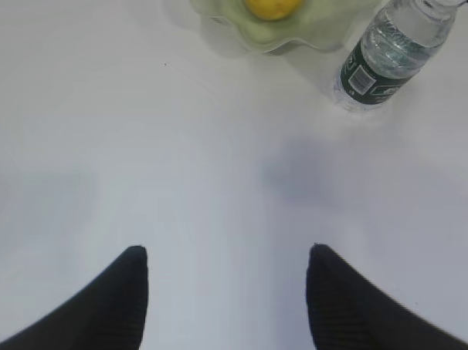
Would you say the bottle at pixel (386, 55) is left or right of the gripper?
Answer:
right
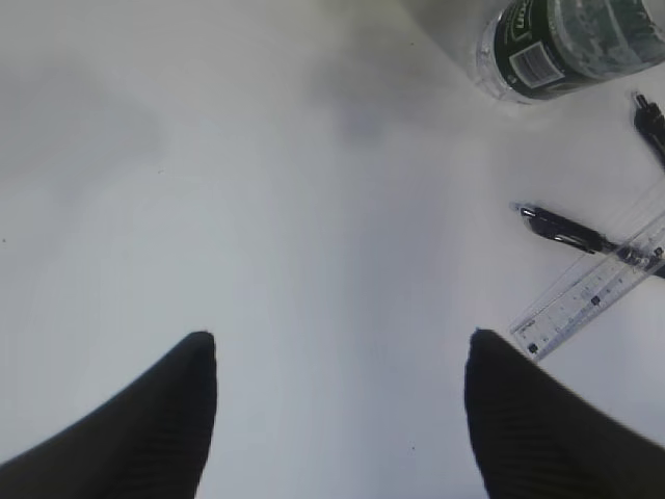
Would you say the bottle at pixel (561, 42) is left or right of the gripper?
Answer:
right
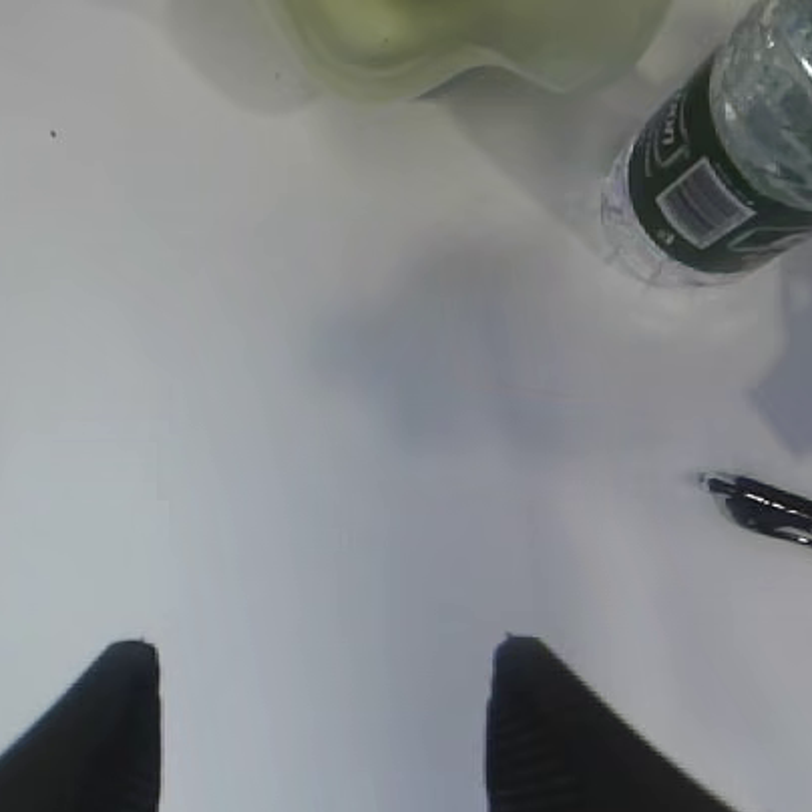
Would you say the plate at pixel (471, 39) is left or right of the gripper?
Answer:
right
